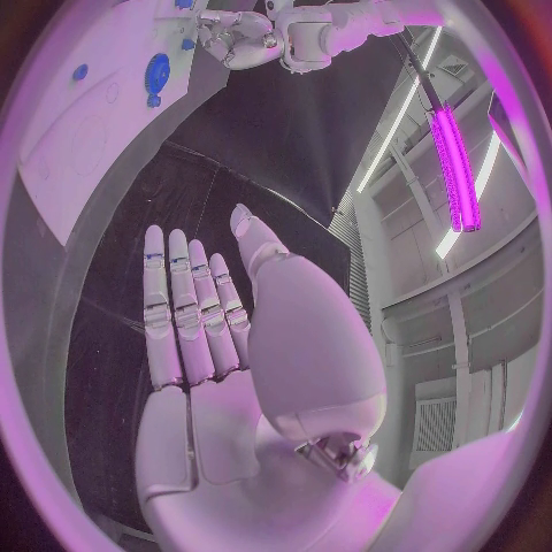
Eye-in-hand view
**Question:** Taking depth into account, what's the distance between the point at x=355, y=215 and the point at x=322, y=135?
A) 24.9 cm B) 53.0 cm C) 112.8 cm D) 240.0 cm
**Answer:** C)

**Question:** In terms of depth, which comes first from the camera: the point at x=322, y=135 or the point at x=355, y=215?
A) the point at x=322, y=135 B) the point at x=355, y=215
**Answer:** A)

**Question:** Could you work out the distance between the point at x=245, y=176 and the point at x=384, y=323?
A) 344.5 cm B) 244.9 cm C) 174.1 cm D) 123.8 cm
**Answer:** C)

